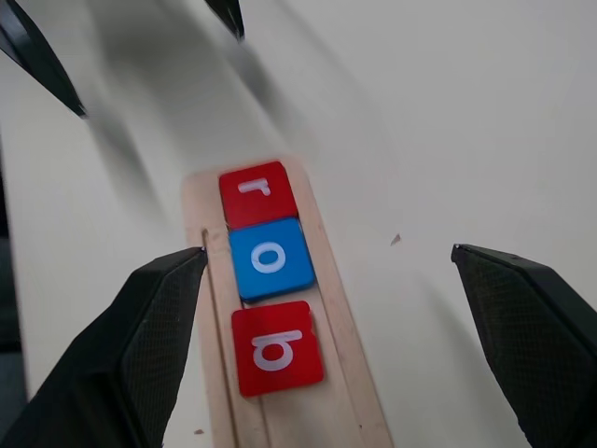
Prompt: From where this photo was taken, how far away is the surface at x=322, y=390 in cm? Just the number.
Response: 13.6

Prompt: How far is the surface at x=238, y=93 from where the picture was taken in cm? Just the number.
Response: 20.3

Prompt: Give me the depth of the surface at x=388, y=420. Answer in cm. Just the number.
Response: 13.3

Prompt: Need the closer of the surface at x=92, y=31 and the surface at x=364, y=160 to the camera.
Response: surface at x=364, y=160

Prompt: From the surface at x=364, y=160, how far is the surface at x=388, y=420 in cm? Just the number.
Response: 11.5

